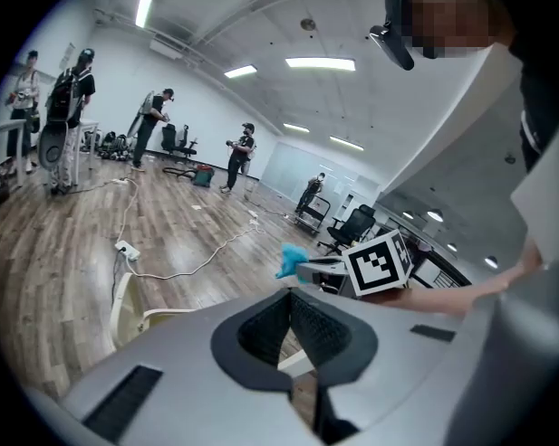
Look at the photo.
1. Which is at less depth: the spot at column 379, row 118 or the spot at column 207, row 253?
The spot at column 207, row 253, I think.
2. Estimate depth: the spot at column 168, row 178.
Maybe 7.0 feet.
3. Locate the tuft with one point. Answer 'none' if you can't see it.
column 290, row 260
